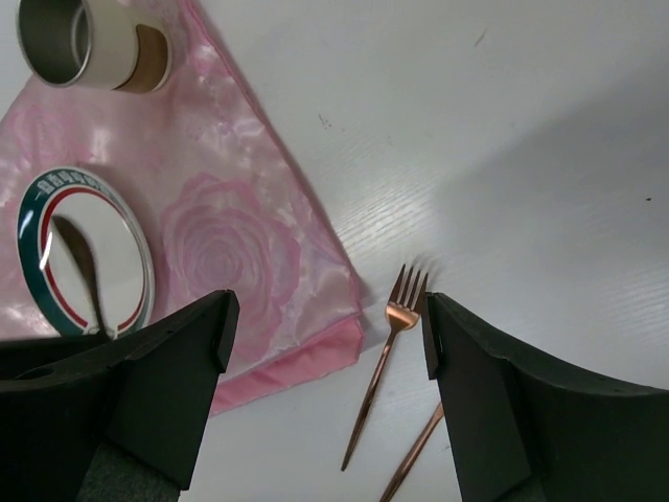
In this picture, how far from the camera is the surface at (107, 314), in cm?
About 44.4 cm from the camera.
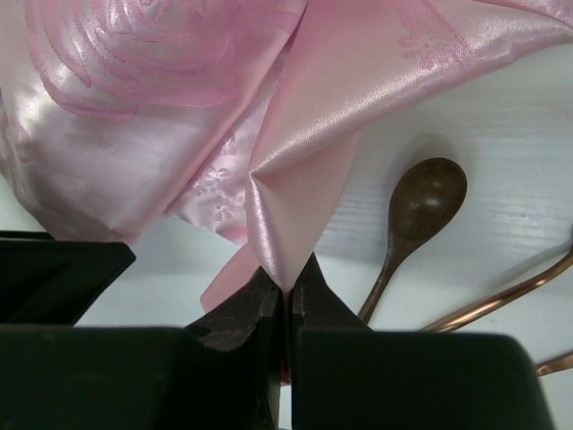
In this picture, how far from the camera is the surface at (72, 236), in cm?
About 23.6 cm from the camera.
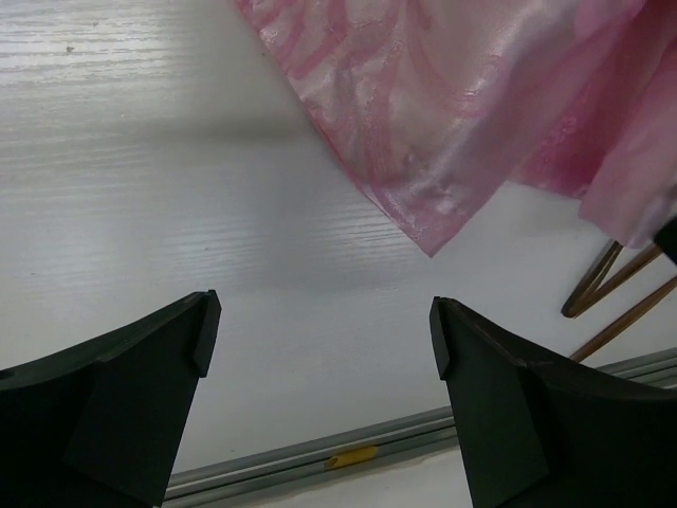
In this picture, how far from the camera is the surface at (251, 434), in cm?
About 28.7 cm from the camera.
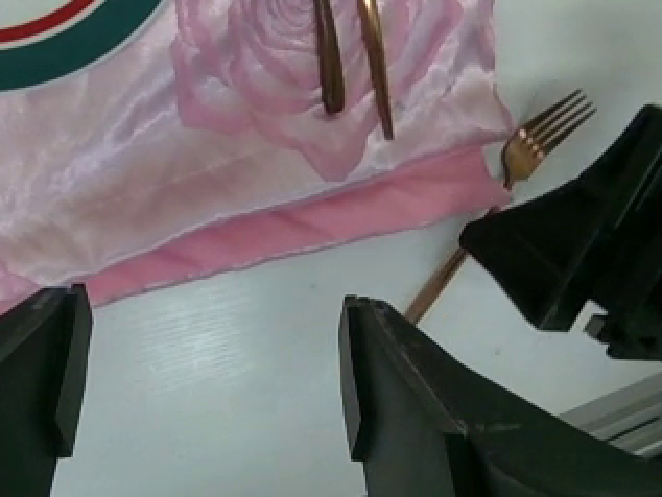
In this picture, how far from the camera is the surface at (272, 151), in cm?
About 39.2 cm from the camera.
